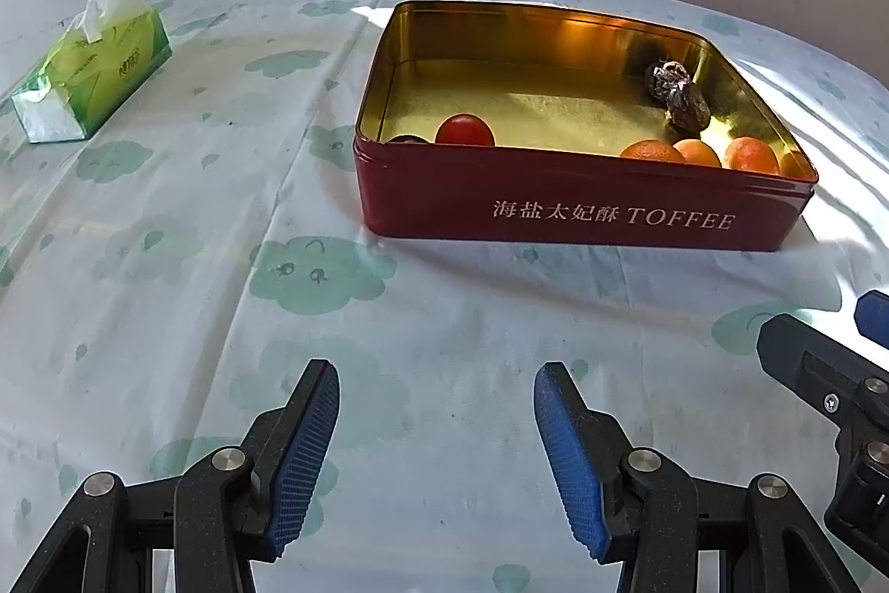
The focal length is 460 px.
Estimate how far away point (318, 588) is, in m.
0.113
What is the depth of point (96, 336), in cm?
16.8
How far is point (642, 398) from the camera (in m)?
0.157
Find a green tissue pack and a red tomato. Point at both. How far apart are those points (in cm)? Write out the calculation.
Green tissue pack: at (115, 44), depth ≈ 28.2 cm
Red tomato: at (462, 128), depth ≈ 22.0 cm
Gap in the image plane ≈ 29.8 cm
Depth gap = 28.2 - 22.0 = 6.2 cm
Total distance = √(gap in the image plane² + depth gap²) = √(29.8² + 6.2²) = 30.4 cm
